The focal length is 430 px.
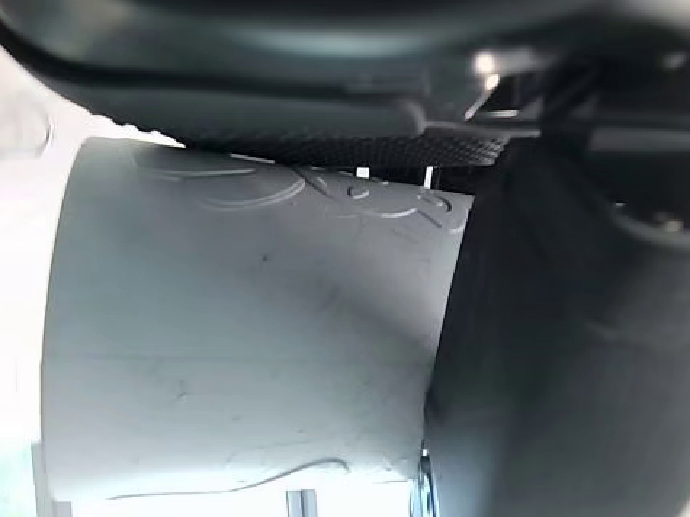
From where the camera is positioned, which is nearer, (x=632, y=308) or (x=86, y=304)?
(x=632, y=308)

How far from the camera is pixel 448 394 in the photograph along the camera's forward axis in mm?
65

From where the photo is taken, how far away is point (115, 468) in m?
0.070

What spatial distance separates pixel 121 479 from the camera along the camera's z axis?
2.75 inches

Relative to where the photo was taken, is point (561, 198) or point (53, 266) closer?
point (561, 198)

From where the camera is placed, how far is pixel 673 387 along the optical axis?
0.143 ft

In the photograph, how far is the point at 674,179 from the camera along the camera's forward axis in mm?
44

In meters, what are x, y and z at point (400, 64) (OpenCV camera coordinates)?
(0.006, -0.020, 0.047)

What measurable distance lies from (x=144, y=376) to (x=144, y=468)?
1.7 cm

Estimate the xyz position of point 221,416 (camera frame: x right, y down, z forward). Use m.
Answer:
(-0.021, 0.027, 0.072)

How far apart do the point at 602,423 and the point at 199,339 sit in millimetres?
57

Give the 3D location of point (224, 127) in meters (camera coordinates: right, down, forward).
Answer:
(-0.017, -0.018, 0.062)

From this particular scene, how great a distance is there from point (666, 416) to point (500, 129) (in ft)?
0.121

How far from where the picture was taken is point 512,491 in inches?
2.14

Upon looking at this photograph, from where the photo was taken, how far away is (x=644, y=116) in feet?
0.149

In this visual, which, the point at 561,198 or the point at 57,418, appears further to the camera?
the point at 57,418

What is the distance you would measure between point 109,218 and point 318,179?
0.037 m

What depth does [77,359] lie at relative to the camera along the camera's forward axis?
6.6 cm

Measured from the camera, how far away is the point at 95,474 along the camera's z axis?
6.9cm
